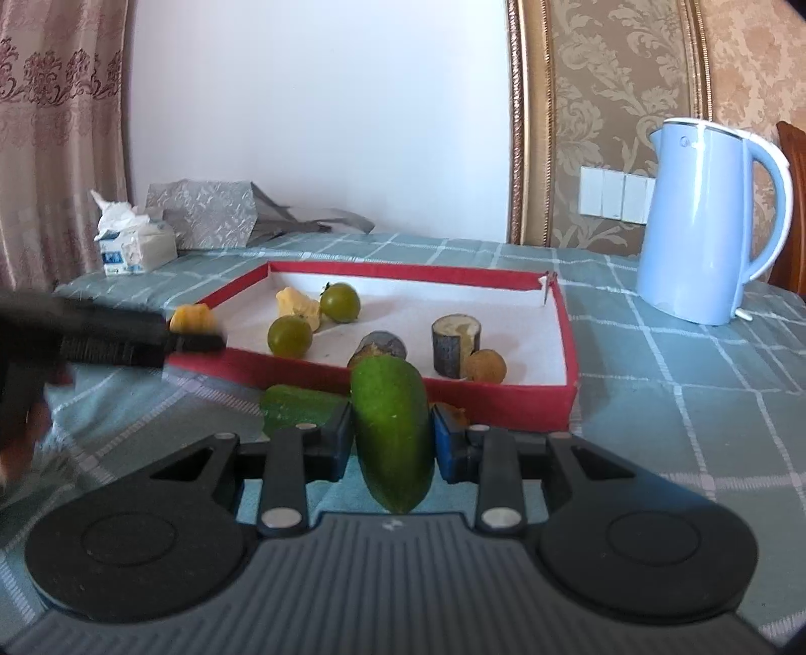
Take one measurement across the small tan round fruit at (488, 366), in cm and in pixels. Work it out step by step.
Physical size ~ 2.7 cm
Edge pixels: (466, 366), (506, 366)
Size in pixels = 506 - 466 = 40 px
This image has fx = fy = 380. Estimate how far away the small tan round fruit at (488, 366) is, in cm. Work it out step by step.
Distance from the camera = focal length * physical size / size in pixels = 380 * 2.7 / 40 = 25.6 cm
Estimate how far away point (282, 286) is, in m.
0.428
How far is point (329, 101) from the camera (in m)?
0.762
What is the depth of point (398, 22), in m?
0.637
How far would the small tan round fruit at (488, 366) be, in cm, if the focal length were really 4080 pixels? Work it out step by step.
Distance from the camera = focal length * physical size / size in pixels = 4080 * 2.7 / 40 = 275.4 cm
